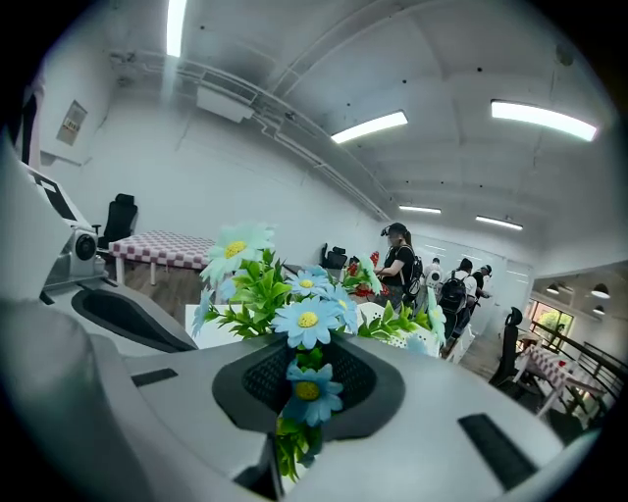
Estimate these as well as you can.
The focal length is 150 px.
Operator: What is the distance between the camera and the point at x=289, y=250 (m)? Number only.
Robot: 3.561
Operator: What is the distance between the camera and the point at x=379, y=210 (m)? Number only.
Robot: 4.495
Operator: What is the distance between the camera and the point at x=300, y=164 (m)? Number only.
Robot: 3.156
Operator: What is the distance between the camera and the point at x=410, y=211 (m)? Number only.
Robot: 4.835
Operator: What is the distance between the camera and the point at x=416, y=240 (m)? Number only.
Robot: 4.594
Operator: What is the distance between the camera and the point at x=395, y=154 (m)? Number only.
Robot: 2.949
